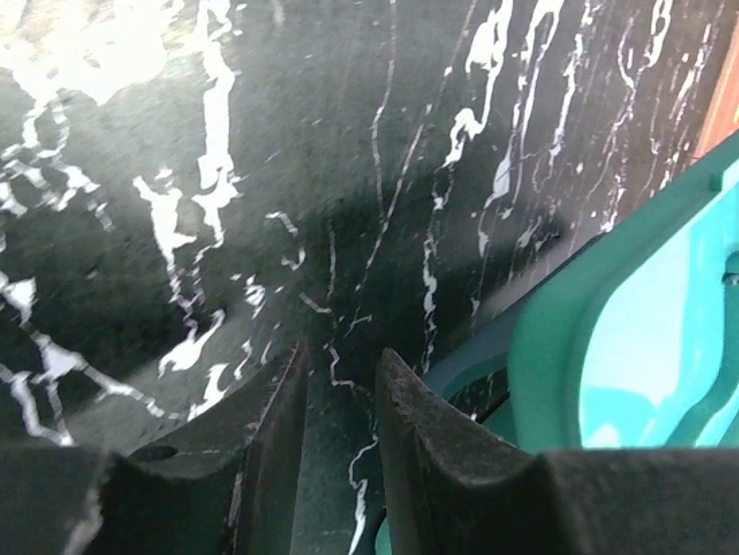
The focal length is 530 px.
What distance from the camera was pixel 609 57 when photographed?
0.28 meters

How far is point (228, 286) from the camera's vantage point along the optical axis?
0.500ft

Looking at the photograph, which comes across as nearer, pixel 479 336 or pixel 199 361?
pixel 199 361

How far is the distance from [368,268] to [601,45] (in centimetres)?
17.5

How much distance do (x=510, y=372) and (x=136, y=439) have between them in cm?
10.7

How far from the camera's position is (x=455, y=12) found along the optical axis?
18.3 cm

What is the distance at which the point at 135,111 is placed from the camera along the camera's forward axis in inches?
4.61

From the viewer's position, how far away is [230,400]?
0.10 meters

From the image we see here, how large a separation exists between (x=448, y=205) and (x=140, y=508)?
7.50 inches

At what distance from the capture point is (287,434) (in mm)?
109

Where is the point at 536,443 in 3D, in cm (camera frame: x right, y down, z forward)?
(4.4, 4.4, 14.0)

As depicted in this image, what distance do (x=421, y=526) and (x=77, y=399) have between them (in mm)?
105

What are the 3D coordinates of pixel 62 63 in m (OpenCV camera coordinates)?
(-0.062, -0.043, 0.104)

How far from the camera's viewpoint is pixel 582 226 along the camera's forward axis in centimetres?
32.6

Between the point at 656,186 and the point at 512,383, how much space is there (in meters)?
0.33

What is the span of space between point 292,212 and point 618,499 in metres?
0.14

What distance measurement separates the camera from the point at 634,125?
332mm

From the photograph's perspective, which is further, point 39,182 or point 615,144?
point 615,144

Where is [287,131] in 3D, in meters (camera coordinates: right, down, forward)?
(-0.023, -0.041, 0.149)

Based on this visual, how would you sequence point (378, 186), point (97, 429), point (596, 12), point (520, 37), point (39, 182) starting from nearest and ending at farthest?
point (39, 182), point (97, 429), point (378, 186), point (520, 37), point (596, 12)

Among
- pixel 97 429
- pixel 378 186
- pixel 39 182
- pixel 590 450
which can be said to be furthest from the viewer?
pixel 378 186

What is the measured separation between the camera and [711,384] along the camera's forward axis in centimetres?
28.3

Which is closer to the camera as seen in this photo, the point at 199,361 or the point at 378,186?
the point at 199,361
